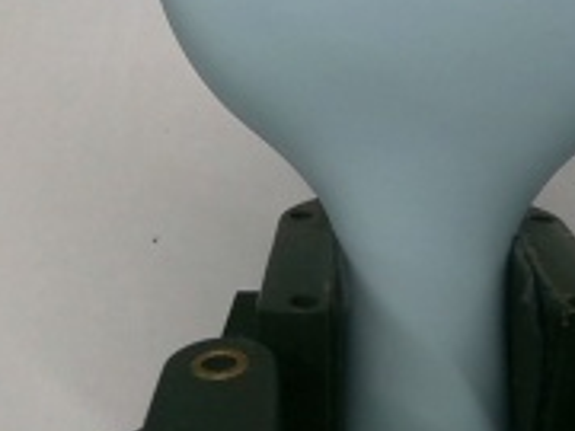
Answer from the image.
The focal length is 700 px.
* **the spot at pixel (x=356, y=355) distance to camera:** 0.081 m
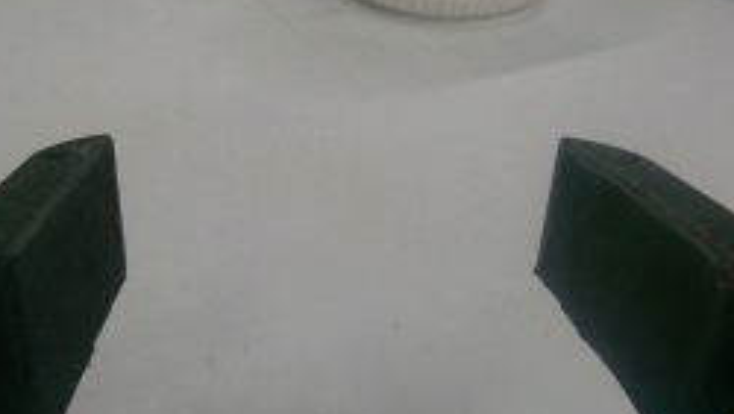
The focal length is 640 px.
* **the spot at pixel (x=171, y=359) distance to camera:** 0.157 m
